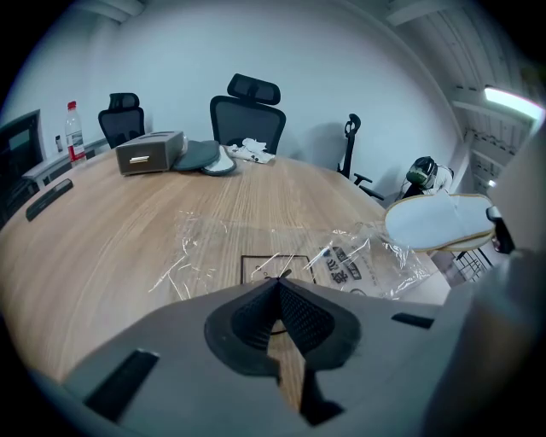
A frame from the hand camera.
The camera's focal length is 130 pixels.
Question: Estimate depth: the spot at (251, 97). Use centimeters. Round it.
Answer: Approximately 68 cm.

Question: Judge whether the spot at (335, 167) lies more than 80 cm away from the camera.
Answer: Yes.

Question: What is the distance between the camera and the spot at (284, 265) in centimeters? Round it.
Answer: Approximately 13 cm.

